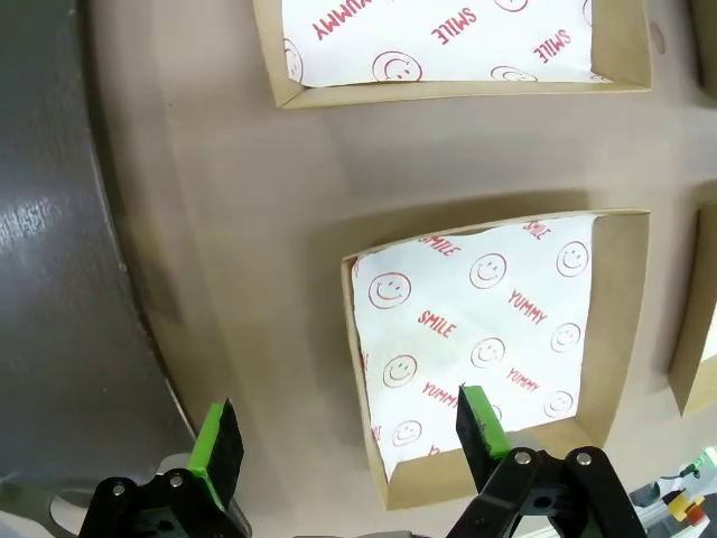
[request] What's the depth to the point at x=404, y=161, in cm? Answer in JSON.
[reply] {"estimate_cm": 15.5}
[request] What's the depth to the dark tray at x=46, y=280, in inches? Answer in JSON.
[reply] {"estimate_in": 6.1}
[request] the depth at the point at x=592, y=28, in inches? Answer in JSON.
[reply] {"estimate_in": 5.2}
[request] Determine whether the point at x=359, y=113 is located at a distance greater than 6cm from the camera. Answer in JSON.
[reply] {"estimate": true}
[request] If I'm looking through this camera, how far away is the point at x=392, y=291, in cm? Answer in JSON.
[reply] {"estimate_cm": 17.4}
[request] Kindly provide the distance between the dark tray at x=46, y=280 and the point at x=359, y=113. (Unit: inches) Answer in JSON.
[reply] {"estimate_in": 6.4}
